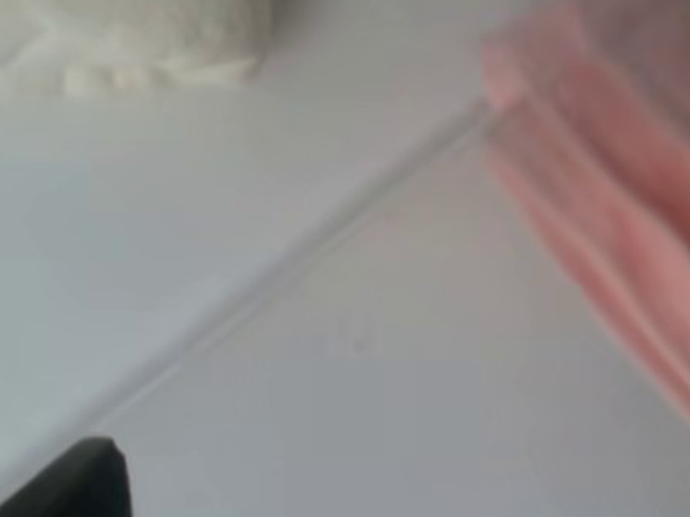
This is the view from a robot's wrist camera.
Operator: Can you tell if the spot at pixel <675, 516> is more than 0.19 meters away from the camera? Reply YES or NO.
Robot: YES
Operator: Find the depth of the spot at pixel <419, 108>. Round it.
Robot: 0.28 meters
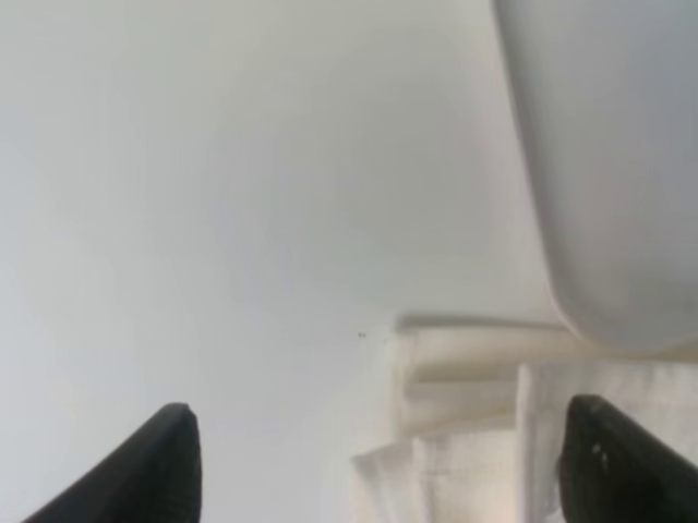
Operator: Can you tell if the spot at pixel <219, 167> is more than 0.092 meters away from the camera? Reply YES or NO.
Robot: YES
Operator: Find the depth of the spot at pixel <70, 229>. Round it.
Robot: 0.21 meters
